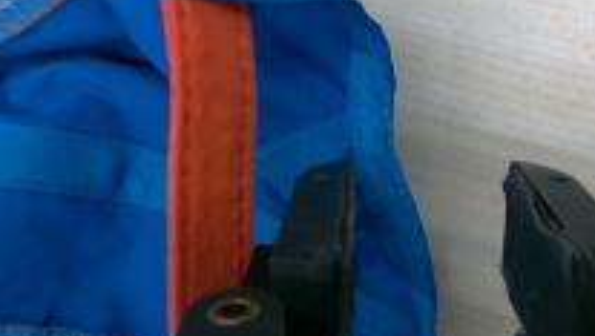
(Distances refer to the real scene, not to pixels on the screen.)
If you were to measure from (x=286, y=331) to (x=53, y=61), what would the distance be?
0.110m

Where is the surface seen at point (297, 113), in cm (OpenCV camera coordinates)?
(0.0, -1.0, 11.9)

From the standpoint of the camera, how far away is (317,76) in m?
0.117

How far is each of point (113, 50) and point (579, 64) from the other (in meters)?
0.106

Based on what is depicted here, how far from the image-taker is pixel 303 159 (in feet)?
0.402

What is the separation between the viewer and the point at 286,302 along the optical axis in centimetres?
7.5

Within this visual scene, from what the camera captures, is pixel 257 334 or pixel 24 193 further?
pixel 24 193

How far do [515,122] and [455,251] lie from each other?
0.032 meters

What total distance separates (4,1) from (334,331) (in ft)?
0.382

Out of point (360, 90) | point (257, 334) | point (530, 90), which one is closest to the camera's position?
point (257, 334)

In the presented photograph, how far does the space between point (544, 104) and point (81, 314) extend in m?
0.113

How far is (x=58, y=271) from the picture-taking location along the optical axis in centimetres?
14.8

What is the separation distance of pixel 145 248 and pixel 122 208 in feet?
0.041

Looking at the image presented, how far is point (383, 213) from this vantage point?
0.111 meters

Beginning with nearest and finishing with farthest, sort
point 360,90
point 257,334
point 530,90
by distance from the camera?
point 257,334 → point 360,90 → point 530,90

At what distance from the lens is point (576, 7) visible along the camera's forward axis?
13.0cm

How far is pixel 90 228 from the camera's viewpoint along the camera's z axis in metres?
0.149

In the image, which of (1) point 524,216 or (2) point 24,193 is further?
(2) point 24,193

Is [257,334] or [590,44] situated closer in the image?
[257,334]

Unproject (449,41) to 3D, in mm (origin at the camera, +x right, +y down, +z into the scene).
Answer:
(34, -29, 138)

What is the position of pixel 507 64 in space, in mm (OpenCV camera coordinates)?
(47, -23, 134)

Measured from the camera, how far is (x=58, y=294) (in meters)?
0.147

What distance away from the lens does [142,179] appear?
5.94 inches
